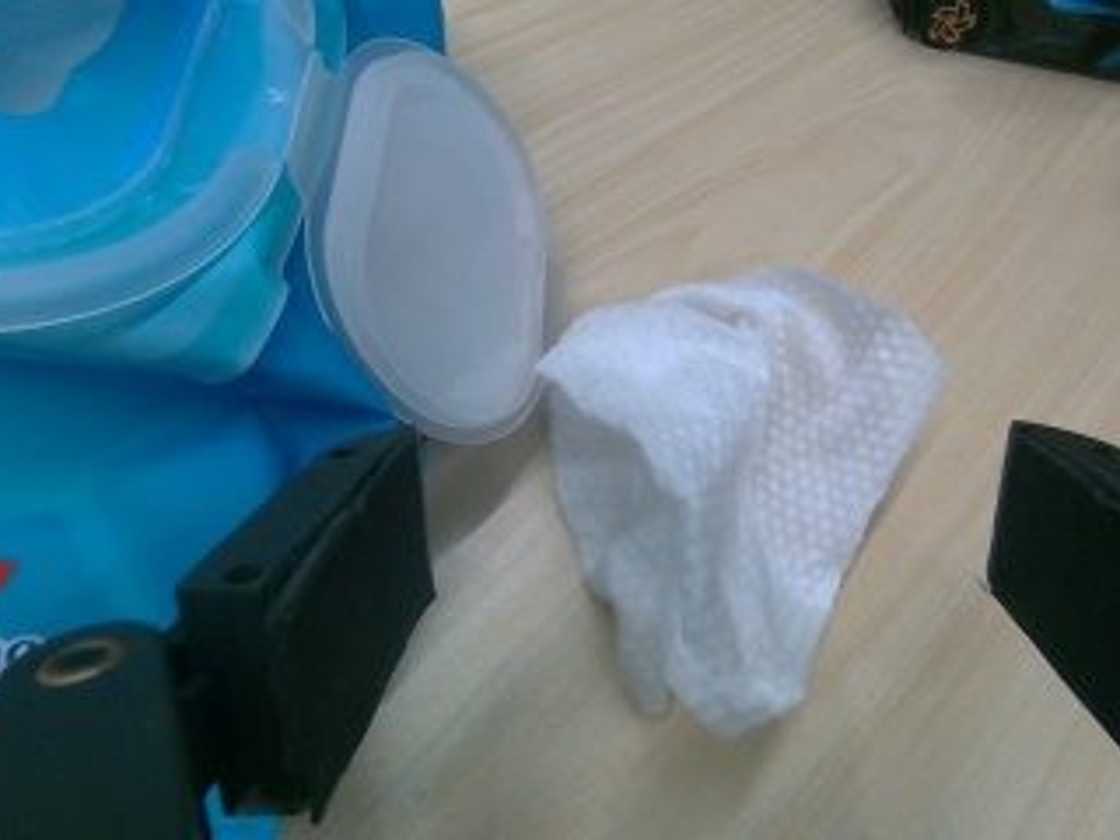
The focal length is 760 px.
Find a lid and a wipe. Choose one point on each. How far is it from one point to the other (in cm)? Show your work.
Lid: pixel (428, 232), depth ≈ 15.3 cm
Wipe: pixel (743, 390), depth ≈ 15.3 cm
Difference in the image plane ≈ 7.1 cm
Depth difference = 15.3 − 15.3 = 0.0 cm
Total distance = √(difference in the image plane² + depth difference²) = √(7.1² + 0.0²) = 7.1 cm
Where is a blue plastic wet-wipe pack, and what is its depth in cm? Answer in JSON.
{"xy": [222, 211], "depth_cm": 11.2}
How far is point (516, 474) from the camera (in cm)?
17.5
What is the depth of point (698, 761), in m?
0.152
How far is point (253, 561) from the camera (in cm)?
6.6
